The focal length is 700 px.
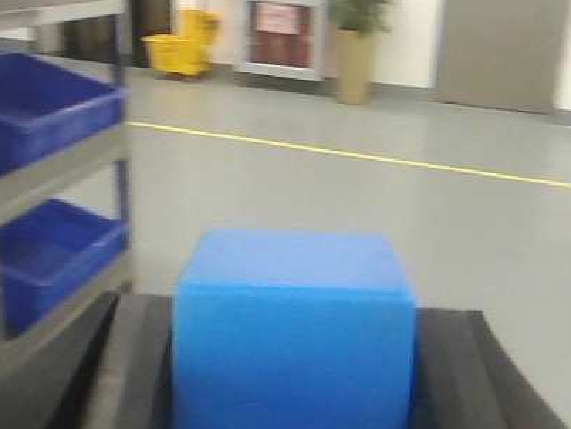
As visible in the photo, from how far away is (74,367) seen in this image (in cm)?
8.9

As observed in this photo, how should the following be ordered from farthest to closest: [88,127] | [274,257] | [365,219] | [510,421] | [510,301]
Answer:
[365,219] → [510,301] → [88,127] → [274,257] → [510,421]

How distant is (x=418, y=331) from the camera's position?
3.97 inches

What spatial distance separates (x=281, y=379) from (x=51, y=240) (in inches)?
81.35

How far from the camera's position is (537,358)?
6.656 feet

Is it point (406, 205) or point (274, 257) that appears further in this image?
point (406, 205)

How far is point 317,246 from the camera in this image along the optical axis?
115 millimetres

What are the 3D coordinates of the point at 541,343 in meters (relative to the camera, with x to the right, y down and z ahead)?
(0.754, 0.378, 2.105)

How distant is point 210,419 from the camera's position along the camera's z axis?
0.338 feet

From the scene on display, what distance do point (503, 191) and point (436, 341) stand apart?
336.5 centimetres

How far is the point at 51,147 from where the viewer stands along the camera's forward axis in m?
1.616

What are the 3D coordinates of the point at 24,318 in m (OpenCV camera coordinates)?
(-0.621, 0.248, 1.683)

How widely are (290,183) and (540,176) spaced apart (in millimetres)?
1277

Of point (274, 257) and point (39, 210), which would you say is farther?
point (39, 210)

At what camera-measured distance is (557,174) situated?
358.3 centimetres

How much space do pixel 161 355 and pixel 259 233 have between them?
1.19 inches

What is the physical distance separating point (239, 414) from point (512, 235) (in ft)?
9.478

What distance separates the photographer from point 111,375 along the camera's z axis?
0.093 metres

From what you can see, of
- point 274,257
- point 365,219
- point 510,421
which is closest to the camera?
point 510,421

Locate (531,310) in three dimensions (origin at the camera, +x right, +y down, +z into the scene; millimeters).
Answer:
(789, 306, 2287)

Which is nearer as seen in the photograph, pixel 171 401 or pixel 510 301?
pixel 171 401

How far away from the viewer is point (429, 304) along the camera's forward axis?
89.00 inches
